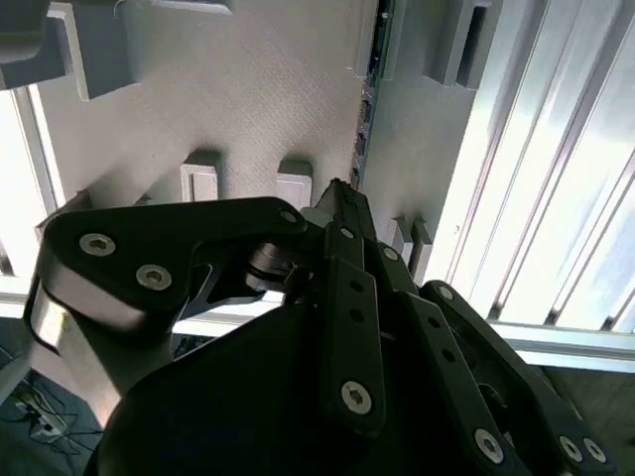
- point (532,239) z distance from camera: 9.0 inches
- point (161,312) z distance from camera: 2.8 inches
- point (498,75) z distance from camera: 7.2 inches
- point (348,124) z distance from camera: 7.5 inches
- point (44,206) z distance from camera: 8.9 inches
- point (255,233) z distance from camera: 4.1 inches
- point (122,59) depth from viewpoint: 6.7 inches
